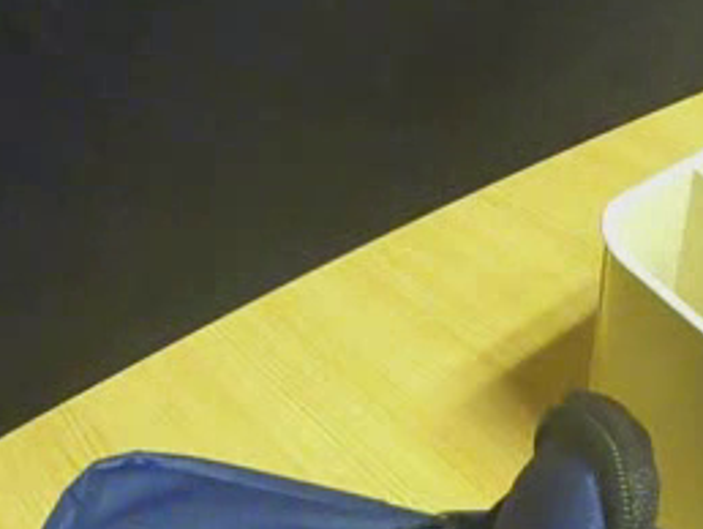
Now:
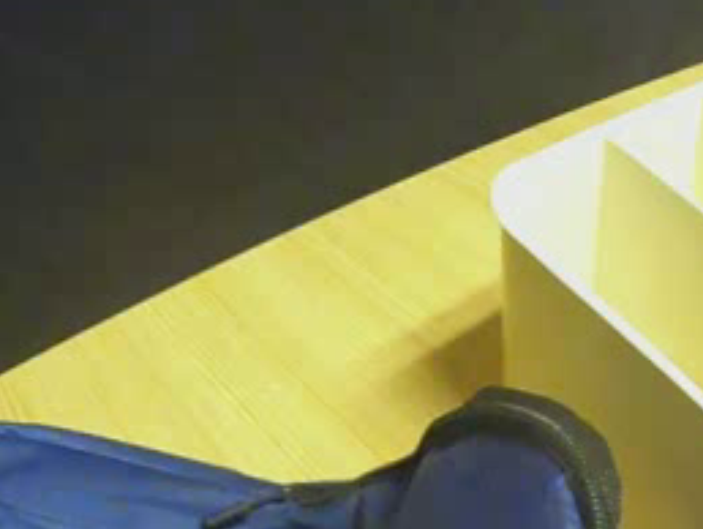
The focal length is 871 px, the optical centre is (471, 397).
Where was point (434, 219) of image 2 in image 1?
[493, 242]
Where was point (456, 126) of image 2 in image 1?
[509, 148]
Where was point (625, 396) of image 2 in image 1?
out of view
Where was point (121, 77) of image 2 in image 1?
[208, 101]
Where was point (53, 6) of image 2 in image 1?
[148, 29]
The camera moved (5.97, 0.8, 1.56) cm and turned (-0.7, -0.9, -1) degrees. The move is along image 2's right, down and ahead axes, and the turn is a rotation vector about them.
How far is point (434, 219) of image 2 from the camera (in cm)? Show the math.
In image 1: (493, 242)
Lens distortion: too large to triangulate
Estimated depth ≈ 66.9 cm
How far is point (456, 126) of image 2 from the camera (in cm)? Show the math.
In image 1: (509, 148)
Lens distortion: too large to triangulate
Estimated depth ≈ 68.7 cm
